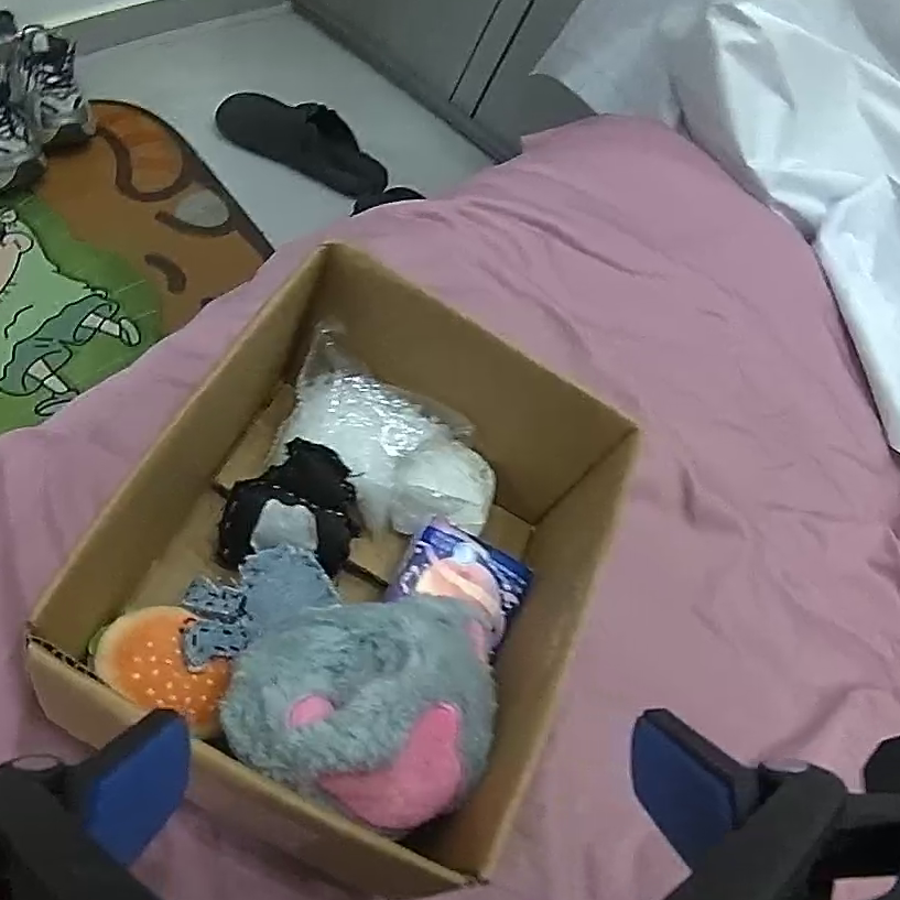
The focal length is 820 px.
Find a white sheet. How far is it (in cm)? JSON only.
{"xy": [781, 11], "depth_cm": 59.5}
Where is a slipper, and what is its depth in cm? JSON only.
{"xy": [303, 136], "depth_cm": 109.0}
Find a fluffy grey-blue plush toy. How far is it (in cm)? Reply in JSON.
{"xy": [365, 707], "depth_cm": 22.8}
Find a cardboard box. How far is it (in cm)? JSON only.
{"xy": [561, 450], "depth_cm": 34.5}
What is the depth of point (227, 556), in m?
0.320
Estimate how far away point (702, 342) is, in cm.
50.8
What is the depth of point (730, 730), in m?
0.370
